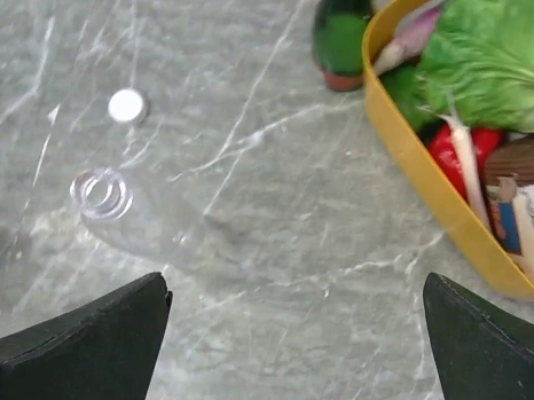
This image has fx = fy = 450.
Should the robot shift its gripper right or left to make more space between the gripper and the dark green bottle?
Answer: left
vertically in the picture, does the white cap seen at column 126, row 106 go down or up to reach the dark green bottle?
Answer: up
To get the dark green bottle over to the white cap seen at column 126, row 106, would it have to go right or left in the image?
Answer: left
